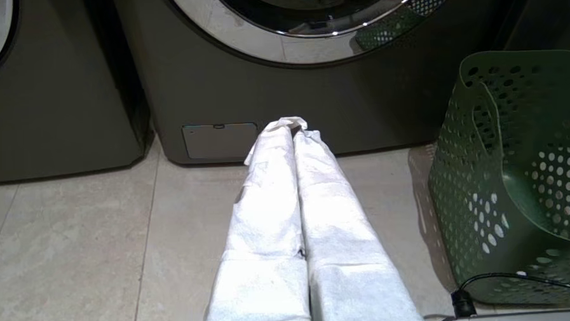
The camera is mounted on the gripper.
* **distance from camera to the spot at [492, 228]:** 631 millimetres
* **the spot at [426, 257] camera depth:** 851 millimetres
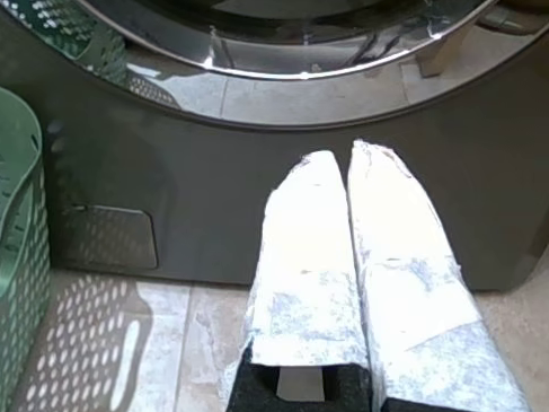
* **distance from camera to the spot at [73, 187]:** 770 millimetres
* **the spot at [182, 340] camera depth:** 857 millimetres
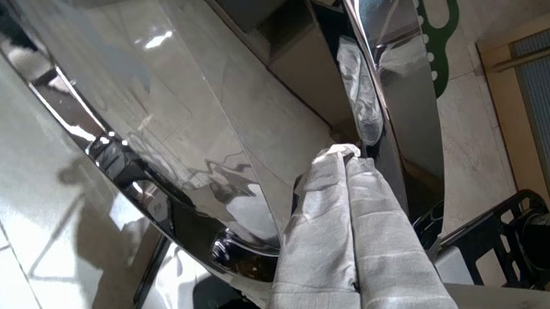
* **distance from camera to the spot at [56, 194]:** 844 millimetres
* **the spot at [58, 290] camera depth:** 817 millimetres
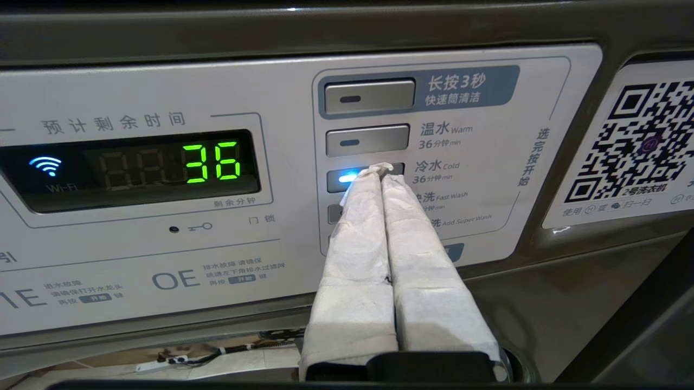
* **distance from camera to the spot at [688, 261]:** 278 millimetres
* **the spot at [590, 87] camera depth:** 118 millimetres
